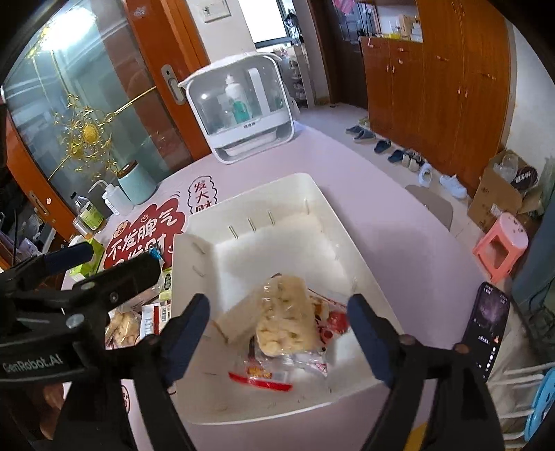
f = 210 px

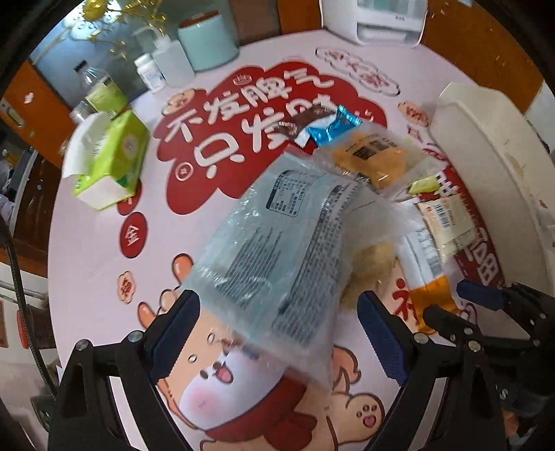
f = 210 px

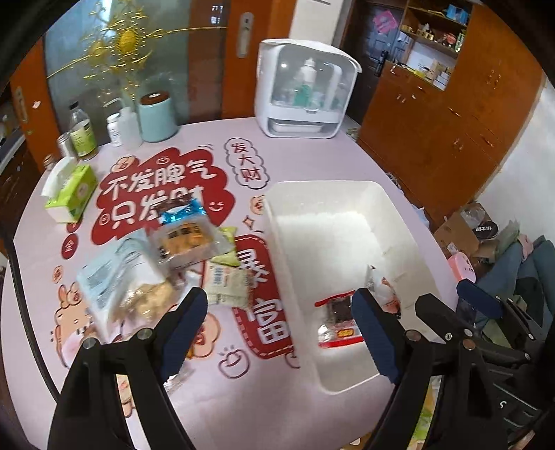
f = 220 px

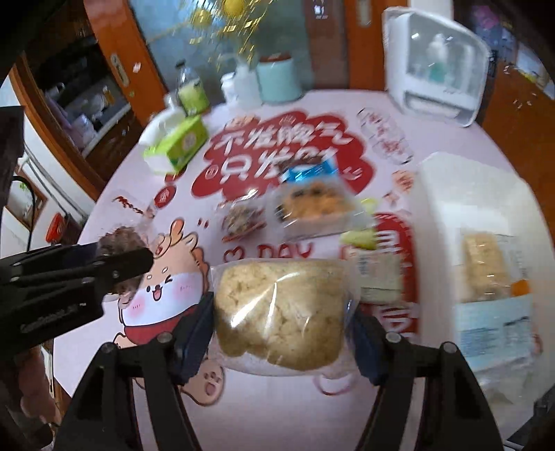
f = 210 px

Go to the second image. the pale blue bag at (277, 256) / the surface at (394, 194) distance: 0.112 meters
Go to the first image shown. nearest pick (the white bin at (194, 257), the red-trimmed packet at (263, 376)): The red-trimmed packet
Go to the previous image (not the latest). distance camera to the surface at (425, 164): 1.501 meters
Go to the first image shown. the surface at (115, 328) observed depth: 0.298 meters
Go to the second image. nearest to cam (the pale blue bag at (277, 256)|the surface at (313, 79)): The pale blue bag at (277, 256)
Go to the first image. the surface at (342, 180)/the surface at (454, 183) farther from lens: The surface at (454, 183)
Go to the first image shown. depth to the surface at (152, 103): 0.515 meters
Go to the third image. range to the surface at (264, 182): 0.478 meters
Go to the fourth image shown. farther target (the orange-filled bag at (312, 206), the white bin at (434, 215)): The orange-filled bag
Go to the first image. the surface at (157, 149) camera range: 0.654 meters
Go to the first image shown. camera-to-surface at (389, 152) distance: 1.654 meters
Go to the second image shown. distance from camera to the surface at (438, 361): 0.050 meters
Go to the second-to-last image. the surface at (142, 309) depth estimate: 0.248 meters
